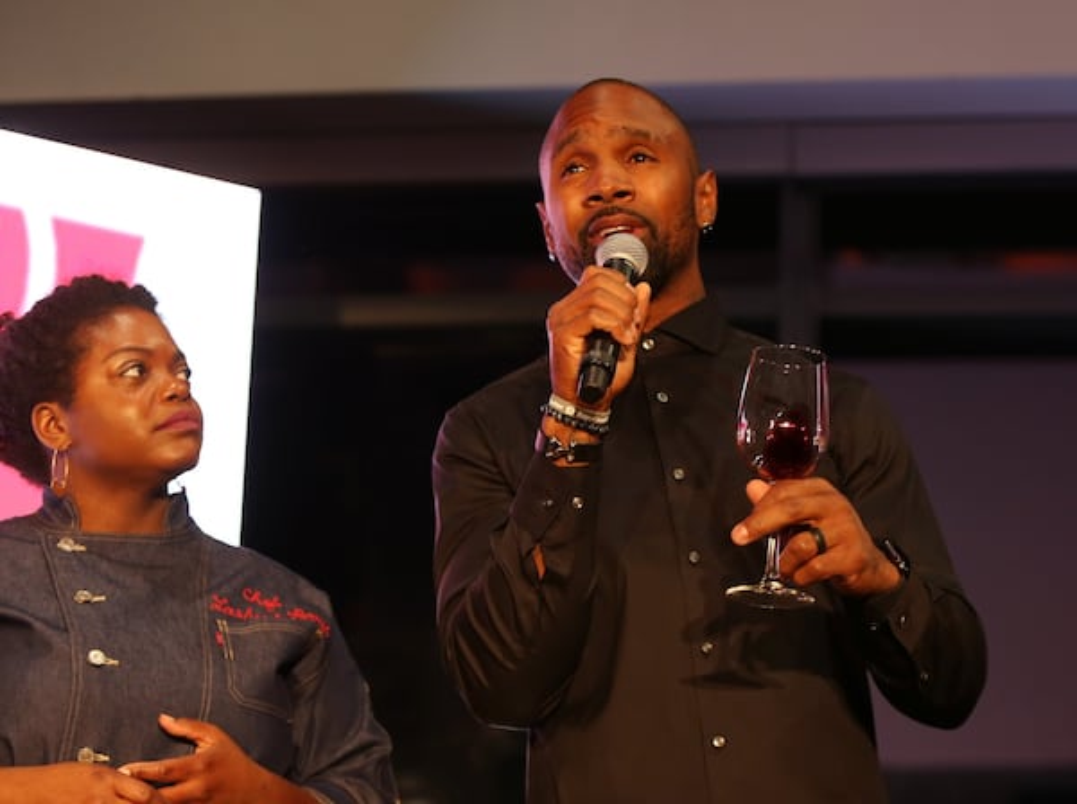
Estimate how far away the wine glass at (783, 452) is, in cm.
222.7
